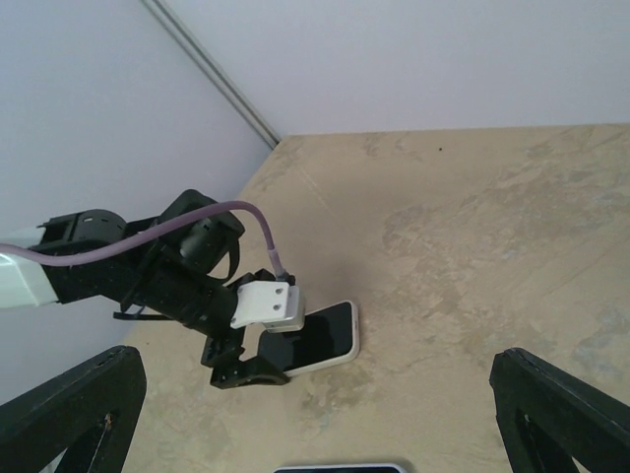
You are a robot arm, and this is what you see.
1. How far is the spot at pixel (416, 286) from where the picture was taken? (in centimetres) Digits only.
43.9
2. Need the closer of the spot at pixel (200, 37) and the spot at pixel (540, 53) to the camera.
spot at pixel (540, 53)
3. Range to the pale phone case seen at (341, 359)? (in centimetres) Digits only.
42.8
